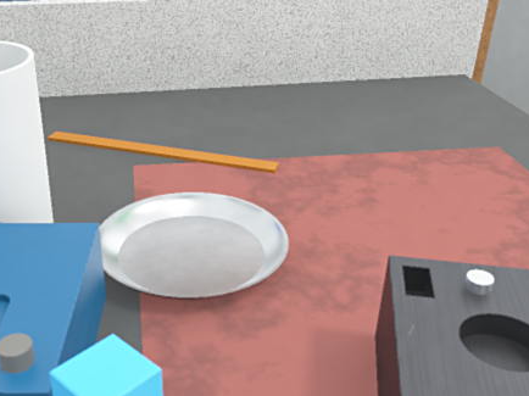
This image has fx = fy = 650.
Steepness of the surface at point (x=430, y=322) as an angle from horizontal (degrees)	0
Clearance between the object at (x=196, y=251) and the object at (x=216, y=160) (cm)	9.1
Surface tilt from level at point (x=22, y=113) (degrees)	89
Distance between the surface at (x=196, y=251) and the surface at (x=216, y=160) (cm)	17.1
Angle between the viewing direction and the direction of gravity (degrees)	61
